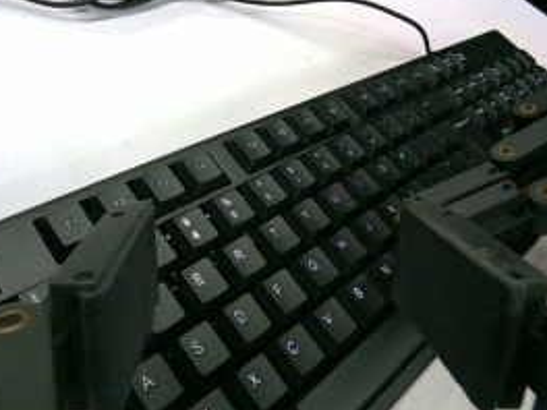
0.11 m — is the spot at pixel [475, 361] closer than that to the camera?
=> yes
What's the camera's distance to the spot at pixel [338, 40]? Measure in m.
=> 0.325 m
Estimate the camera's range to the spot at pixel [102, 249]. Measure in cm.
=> 7.8 cm
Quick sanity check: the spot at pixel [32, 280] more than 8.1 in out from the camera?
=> no
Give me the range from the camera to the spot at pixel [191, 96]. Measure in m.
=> 0.239 m
